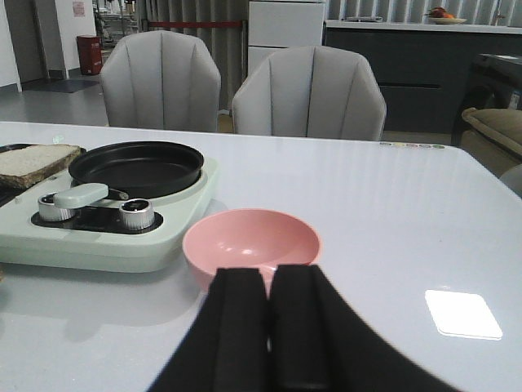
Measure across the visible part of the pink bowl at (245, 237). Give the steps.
Physical size ≈ 12.8 cm
Opposite edges: (184, 251), (320, 246)
Size in pixels = √((320 - 184)² + (251 - 246)²) = 136 px
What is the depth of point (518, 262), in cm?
47.4
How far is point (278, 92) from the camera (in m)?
1.331
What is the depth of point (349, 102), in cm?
127.6
